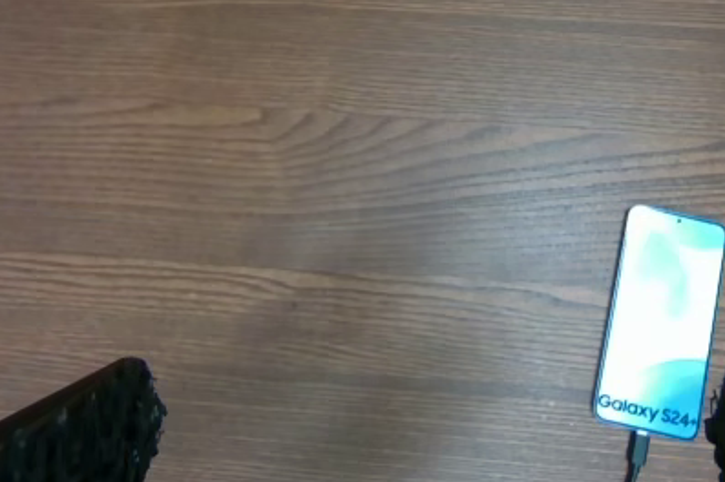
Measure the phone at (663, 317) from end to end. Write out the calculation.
Physical size ≈ 15.6 cm
Edges: (643, 430), (681, 216)
Size in pixels = √((681 − 643)² + (430 − 216)²) = 217 px
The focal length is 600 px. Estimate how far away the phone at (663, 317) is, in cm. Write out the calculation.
Distance = focal length × physical size ÷ size in pixels = 600 × 15.6 ÷ 217 = 43.1 cm
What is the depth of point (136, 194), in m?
0.451
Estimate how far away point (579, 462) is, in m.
0.419
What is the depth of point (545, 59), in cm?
47.5
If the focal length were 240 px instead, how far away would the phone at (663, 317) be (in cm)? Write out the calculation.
Distance = focal length × physical size ÷ size in pixels = 240 × 15.6 ÷ 217 = 17.3 cm
